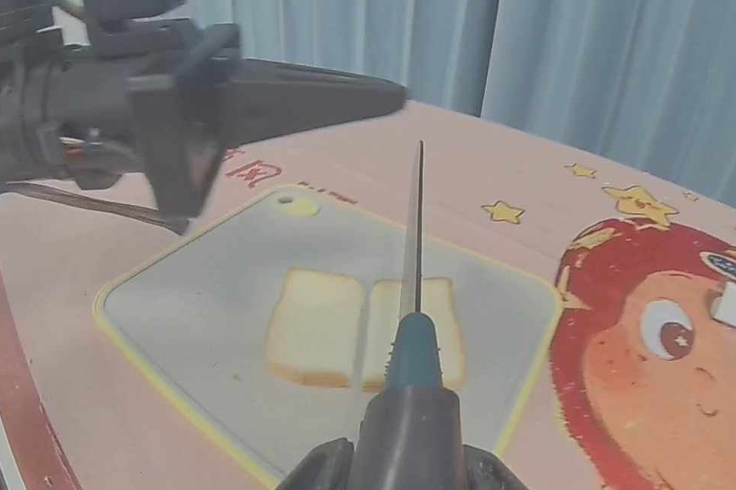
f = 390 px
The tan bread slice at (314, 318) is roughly 4.8cm across.
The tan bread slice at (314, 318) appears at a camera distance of 20.9cm.
